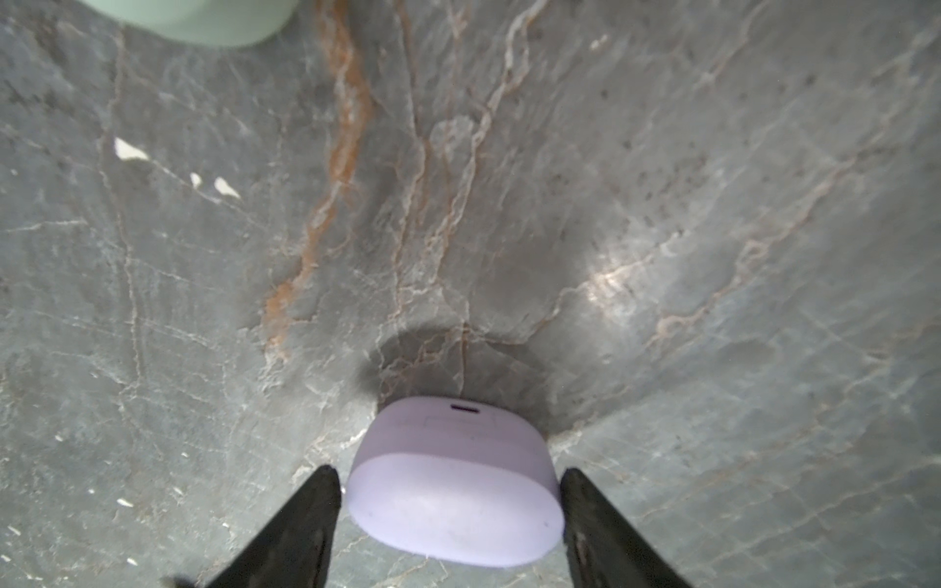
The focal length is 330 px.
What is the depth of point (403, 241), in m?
0.084
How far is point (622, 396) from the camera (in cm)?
9.7
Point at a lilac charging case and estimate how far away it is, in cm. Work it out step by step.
Location: (452, 486)
Opposite edges: (354, 460), (559, 501)
Apparent size = sqrt((559 - 354)^2 + (501 - 460)^2) = 209 px
Real size: about 5.3 cm
Depth = focal length * real size / apparent size = 330 * 5.3 / 209 = 8.4 cm
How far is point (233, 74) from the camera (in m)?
0.072
